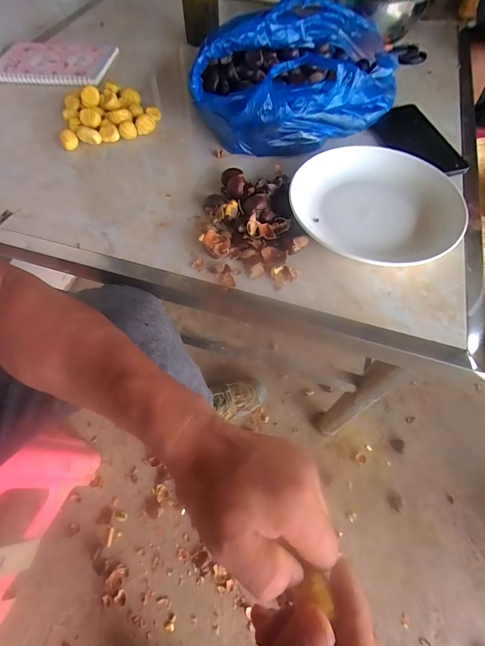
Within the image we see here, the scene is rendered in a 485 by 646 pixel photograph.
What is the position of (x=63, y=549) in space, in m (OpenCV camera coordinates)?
(-0.376, 0.478, 0.624)

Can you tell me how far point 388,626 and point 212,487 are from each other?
70.2 cm

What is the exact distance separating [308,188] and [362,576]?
0.74m

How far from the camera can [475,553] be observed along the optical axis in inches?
25.27

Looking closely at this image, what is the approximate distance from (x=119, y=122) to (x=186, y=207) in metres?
0.21

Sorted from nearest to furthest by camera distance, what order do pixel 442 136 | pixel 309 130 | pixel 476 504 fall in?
pixel 309 130, pixel 442 136, pixel 476 504

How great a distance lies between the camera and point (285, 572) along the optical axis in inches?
6.22

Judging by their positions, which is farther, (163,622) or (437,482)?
(437,482)

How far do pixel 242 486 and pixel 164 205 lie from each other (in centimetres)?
35.9

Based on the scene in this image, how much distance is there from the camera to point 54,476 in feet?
1.88

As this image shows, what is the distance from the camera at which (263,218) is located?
1.249 feet

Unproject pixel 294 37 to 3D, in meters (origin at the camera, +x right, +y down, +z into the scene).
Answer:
(0.082, -0.456, 0.513)

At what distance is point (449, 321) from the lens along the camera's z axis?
333 millimetres

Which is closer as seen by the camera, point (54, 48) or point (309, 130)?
point (309, 130)

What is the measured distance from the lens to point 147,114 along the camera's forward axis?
486 millimetres

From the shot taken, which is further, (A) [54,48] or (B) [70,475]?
(A) [54,48]

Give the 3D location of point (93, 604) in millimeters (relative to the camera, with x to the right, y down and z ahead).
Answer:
(-294, 555, 582)

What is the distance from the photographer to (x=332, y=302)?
0.34 meters

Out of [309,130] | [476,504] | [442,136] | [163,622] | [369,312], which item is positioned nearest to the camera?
[369,312]

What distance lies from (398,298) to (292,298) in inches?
4.57

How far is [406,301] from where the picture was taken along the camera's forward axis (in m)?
0.34

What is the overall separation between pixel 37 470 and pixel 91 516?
8.09 inches

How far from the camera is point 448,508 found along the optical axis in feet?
2.22
